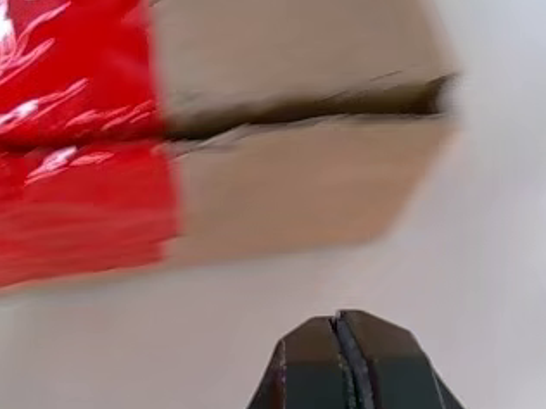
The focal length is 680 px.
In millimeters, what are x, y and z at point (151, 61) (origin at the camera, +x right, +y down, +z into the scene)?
(-19, -23, 113)

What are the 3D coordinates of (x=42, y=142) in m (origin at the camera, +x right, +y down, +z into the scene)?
(-0.034, -0.009, 0.106)

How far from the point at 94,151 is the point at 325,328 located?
46 millimetres

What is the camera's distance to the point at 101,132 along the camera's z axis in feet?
0.351

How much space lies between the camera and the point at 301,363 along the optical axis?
7.3 cm

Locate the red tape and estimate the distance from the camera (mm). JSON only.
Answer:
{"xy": [2, 78], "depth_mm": 108}

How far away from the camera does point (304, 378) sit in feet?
0.232

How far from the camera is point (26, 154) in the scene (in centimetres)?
10.6

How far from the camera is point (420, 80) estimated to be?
0.117 metres

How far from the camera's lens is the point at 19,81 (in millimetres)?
108

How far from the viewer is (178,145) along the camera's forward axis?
10.9cm

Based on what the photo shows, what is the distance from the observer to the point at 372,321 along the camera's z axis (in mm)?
87

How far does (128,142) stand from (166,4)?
0.087ft
